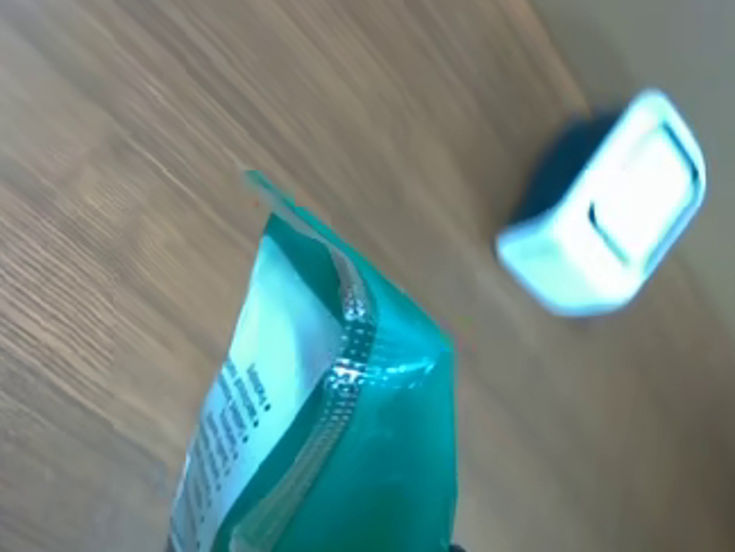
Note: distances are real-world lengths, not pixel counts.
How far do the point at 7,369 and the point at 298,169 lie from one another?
0.174 metres

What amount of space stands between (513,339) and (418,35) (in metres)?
0.206

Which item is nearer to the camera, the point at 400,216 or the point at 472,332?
the point at 400,216

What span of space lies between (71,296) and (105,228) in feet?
0.112

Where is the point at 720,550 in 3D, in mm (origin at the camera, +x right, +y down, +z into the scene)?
(337, 261, 665)

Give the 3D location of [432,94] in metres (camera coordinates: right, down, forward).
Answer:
(0.041, -0.112, 0.464)

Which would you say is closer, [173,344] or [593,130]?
[173,344]

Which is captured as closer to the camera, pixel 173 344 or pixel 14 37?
pixel 14 37

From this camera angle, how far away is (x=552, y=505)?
20.46 inches

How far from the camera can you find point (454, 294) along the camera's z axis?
46.8cm

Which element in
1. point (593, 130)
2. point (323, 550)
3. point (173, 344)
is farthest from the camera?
point (593, 130)

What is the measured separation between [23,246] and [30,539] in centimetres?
12.5

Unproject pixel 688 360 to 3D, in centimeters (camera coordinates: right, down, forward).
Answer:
(28.7, 7.5, 63.9)

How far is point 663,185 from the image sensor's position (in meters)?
0.472

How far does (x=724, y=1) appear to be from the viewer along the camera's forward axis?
1.458ft

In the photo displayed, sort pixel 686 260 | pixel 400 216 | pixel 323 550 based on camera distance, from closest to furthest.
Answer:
1. pixel 323 550
2. pixel 400 216
3. pixel 686 260

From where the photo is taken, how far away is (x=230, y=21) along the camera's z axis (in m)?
0.383

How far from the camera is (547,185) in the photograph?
47.9 cm

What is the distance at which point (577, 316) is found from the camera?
543 mm

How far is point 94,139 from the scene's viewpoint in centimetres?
33.9

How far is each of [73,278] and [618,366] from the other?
41.5cm

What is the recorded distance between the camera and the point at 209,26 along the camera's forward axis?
1.233 ft

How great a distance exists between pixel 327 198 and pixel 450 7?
16.0cm
